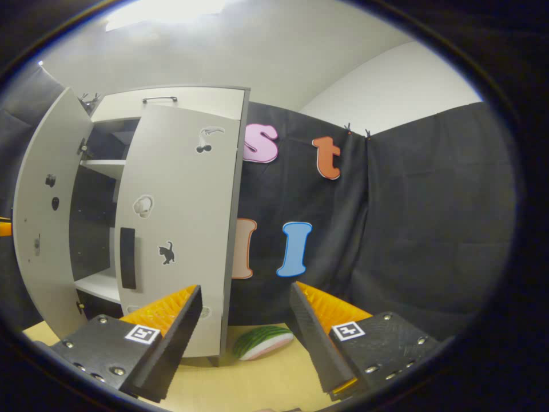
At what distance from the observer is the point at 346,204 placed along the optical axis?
0.970m

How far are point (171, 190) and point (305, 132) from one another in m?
0.830

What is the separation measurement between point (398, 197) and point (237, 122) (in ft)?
2.941

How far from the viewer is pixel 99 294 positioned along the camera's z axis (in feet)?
0.996

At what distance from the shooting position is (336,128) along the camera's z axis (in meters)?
1.045

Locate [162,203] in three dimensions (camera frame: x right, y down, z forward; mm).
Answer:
(-249, -8, 356)

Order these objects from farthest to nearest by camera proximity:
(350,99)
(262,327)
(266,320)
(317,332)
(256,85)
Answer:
(256,85), (350,99), (266,320), (262,327), (317,332)

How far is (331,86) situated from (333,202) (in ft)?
5.944

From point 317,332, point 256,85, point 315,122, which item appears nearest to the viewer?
point 317,332

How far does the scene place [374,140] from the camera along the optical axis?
1046 millimetres

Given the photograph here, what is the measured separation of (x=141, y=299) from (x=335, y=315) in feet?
1.496

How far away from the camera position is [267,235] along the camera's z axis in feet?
2.650

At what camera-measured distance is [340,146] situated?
102.4cm

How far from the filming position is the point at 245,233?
77.0 centimetres

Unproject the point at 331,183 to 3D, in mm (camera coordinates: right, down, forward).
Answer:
(315, -134, 958)

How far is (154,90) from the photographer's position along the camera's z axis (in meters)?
0.386

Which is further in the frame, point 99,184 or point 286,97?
point 286,97

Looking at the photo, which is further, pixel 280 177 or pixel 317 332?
pixel 280 177

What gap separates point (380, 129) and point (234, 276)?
142.1cm

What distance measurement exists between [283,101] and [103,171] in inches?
96.58

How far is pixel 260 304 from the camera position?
2.554ft

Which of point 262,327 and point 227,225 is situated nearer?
point 227,225

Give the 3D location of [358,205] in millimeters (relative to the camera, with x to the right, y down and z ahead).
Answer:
(492, -4, 986)
